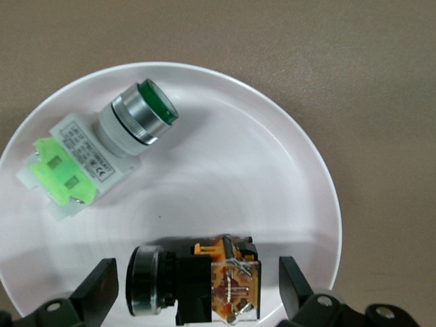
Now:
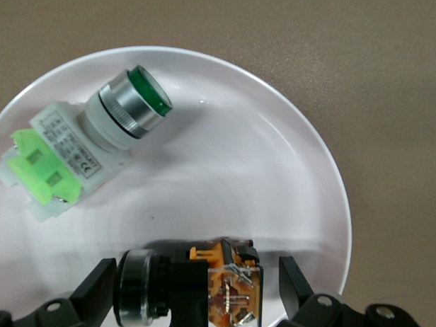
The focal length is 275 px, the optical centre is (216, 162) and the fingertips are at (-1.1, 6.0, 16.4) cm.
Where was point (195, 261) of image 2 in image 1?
[199, 256]
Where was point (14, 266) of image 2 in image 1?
[31, 261]
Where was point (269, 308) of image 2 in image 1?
[267, 299]
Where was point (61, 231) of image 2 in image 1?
[76, 229]
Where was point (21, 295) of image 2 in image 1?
[36, 287]
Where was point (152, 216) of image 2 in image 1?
[159, 215]
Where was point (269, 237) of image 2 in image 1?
[267, 233]
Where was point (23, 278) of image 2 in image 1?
[38, 273]
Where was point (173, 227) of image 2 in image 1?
[178, 225]
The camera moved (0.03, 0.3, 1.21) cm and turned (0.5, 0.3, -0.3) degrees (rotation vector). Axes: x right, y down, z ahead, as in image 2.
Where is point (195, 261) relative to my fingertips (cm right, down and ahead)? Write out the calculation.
Same point in image 1: (199, 256)
Lens distortion: small
With the camera's turn undone = (199, 256) rotated by (-0.5, -0.3, 0.3) degrees = (197, 259)
Disparity in x = 197 − 195 = 2 px, too small to triangulate
Depth ≈ 12.9 cm
Right of the camera = (x − centre x) × depth ÷ focal length = (195 − 216) × 12.9 ÷ 275 = -1.0 cm
Down from the camera = (y − centre y) × depth ÷ focal length = (261 − 162) × 12.9 ÷ 275 = 4.6 cm
Offset = (right, down, depth) − fingertips = (-1.0, 4.6, 12.9) − (-1.1, 6.0, 16.4) = (0.1, -1.4, -3.5) cm
Is that point where the fingertips would close? maybe
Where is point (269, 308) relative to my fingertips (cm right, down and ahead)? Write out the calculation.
Same point in image 1: (267, 299)
Lens distortion: small
With the camera's turn undone = (267, 299) rotated by (-0.5, -0.3, 0.3) degrees = (265, 302)
Disparity in y = 302 − 308 = -6 px, too small to triangulate
Depth ≈ 15.1 cm
Right of the camera = (x − centre x) × depth ÷ focal length = (269 − 216) × 15.1 ÷ 275 = 2.9 cm
Down from the camera = (y − centre y) × depth ÷ focal length = (308 − 162) × 15.1 ÷ 275 = 8.0 cm
Offset = (right, down, depth) − fingertips = (2.9, 8.0, 15.1) − (-1.1, 6.0, 16.4) = (4.0, 2.0, -1.3) cm
Is that point where the fingertips would close? no
